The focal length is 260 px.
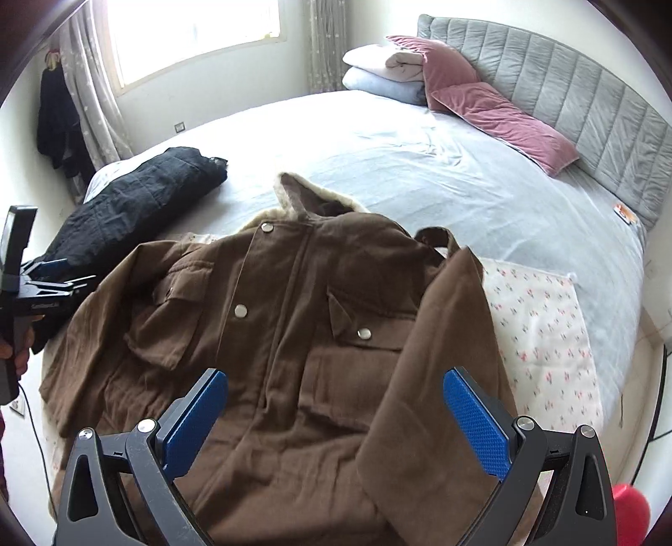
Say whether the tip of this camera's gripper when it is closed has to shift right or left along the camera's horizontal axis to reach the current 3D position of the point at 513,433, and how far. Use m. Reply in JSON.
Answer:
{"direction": "right", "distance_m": 0.055}

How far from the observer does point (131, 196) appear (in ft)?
1.386

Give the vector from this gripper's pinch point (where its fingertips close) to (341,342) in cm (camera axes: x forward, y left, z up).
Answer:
(17.0, -0.3, -2.0)

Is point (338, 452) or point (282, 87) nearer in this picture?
point (338, 452)

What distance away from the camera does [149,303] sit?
0.322m

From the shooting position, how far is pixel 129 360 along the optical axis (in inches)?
10.70

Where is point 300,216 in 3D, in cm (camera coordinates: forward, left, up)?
(33.2, 5.0, 10.4)

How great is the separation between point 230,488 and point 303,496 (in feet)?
0.266

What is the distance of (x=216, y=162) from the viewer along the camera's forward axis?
511 mm

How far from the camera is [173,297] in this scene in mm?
289

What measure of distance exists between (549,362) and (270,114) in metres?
1.377

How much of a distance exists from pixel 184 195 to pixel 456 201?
60.4 cm

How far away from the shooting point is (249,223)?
354 millimetres

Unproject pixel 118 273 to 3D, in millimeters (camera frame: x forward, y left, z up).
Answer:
(286, 329, 33)

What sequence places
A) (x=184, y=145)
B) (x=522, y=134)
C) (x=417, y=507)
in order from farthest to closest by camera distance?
(x=184, y=145), (x=522, y=134), (x=417, y=507)

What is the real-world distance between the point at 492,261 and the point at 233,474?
0.514 meters

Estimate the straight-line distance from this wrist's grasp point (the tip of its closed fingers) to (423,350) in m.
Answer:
0.131

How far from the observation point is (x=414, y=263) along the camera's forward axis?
33.9cm

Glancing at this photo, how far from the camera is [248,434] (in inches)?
9.79

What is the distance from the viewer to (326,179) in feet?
1.861

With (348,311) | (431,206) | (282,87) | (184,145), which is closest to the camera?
(348,311)

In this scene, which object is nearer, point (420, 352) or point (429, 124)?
point (420, 352)

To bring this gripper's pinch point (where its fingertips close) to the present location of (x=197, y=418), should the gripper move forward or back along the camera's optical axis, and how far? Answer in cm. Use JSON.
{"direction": "back", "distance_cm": 5.2}

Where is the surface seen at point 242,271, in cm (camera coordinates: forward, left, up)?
(30.8, 11.9, 2.9)

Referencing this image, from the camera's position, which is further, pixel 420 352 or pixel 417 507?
pixel 420 352

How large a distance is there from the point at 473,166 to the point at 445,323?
64.1 cm

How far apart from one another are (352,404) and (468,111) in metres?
1.226
